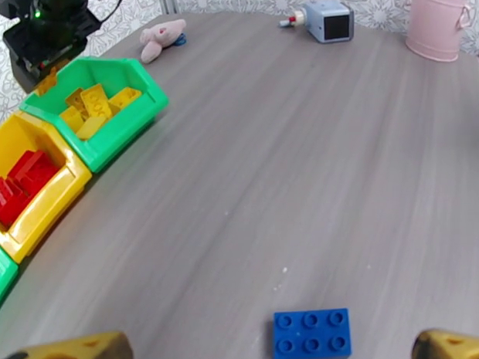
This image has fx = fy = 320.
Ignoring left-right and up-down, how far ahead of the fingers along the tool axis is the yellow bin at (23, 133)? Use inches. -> I'd say 10.7 in.
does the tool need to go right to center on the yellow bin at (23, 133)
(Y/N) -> N
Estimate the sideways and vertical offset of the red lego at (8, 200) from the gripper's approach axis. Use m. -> You'd move 0.268 m left and 0.032 m down.
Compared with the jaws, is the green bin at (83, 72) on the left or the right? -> For the green bin at (83, 72), it's left.
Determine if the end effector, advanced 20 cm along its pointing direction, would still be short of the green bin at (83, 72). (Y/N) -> Y
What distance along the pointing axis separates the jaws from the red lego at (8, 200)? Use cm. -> About 16.4 cm.
